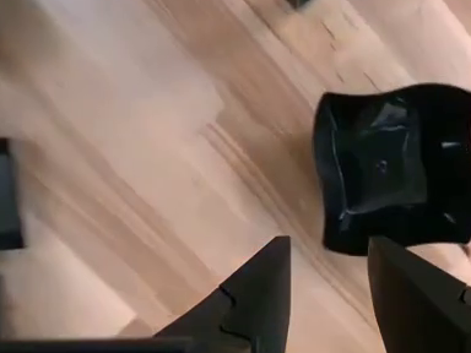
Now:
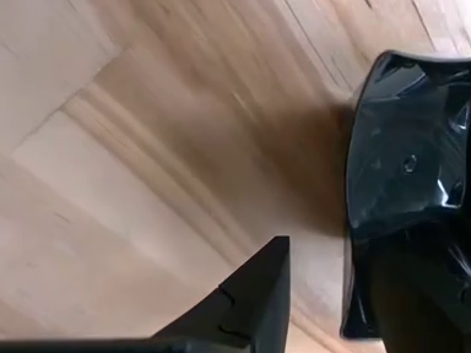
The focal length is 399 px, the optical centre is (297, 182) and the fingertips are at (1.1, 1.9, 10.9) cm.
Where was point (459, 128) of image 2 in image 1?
[408, 142]
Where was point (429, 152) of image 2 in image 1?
[396, 158]
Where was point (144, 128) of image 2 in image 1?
[234, 142]
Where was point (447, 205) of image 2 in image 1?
[415, 194]
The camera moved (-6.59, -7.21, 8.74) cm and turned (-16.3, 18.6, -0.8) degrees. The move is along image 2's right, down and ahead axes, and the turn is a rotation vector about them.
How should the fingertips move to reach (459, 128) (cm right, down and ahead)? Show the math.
Same point in image 1: (408, 142)
Lens distortion: small
Corrected for the turn = (408, 142) rotated by (16.3, -18.6, 0.8) degrees = (279, 24)
Disparity in x = 279 - 459 = -180 px
Pixels from centre = 279 - 297 = -18 px
Depth = (focal length * move right - pixels from centre * move ahead) / disparity = (399 * (-6.59) - (-18) * 8.74) / (-180) = (-2629.41 - (-157.32)) / (-180) = -2472.09 / (-180) = 13.7 cm
Right of the camera = (x - centre x) * depth / focal length = (459 - 297) * 13.7 / 399 = 5.6 cm
Down from the camera = (y - centre y) * depth / focal length = (128 - 182) * 13.7 / 399 = -1.9 cm
From the fingertips = (right, down, depth) - fingertips = (5.6, -1.9, 13.7) - (1.1, 1.9, 10.9) = (4.5, -3.8, 2.8) cm
Between the fingers? no
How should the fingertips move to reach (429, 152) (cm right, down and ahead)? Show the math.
Same point in image 1: (396, 158)
Lens distortion: small
Corrected for the turn = (396, 158) rotated by (16.3, -18.6, 0.8) degrees = (267, 41)
Disparity in x = 267 - 429 = -162 px
Pixels from centre = 267 - 297 = -30 px
Depth = (focal length * move right - pixels from centre * move ahead) / disparity = (399 * (-6.59) - (-30) * 8.74) / (-162) = (-2629.41 - (-262.2)) / (-162) = -2367.21 / (-162) = 14.6 cm
Right of the camera = (x - centre x) * depth / focal length = (429 - 297) * 14.6 / 399 = 4.8 cm
Down from the camera = (y - centre y) * depth / focal length = (152 - 182) * 14.6 / 399 = -1.1 cm
From the fingertips = (right, down, depth) - fingertips = (4.8, -1.1, 14.6) - (1.1, 1.9, 10.9) = (3.7, -3.0, 3.7) cm
Between the fingers? no
